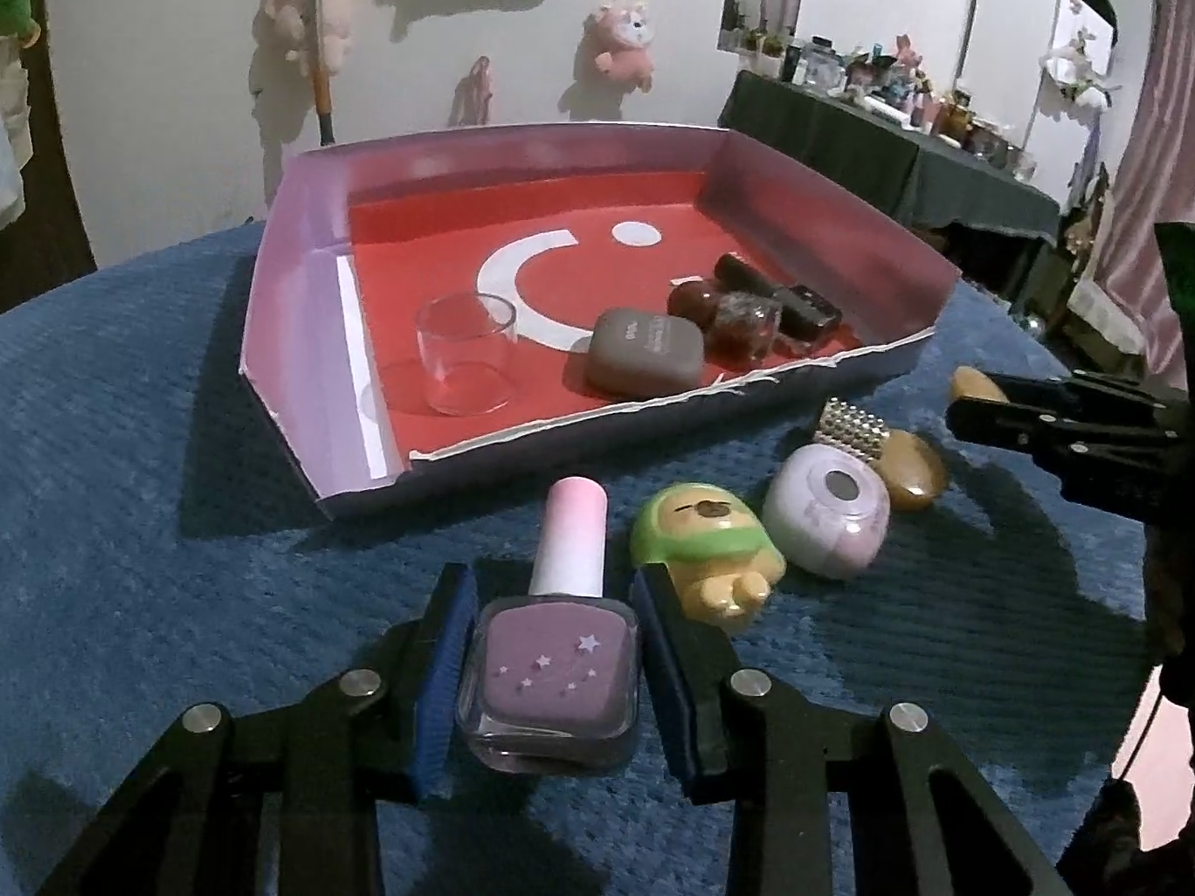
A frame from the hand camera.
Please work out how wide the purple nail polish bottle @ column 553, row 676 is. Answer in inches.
around 1.3 inches

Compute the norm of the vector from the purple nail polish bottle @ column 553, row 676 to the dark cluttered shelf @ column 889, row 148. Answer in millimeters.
around 1310 millimeters

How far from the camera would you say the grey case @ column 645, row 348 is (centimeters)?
around 21.4 centimeters

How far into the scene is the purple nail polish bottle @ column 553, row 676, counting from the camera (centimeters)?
around 9.6 centimeters

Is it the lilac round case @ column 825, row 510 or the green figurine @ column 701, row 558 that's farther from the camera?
the lilac round case

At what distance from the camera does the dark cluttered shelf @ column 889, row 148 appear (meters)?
around 0.902 meters

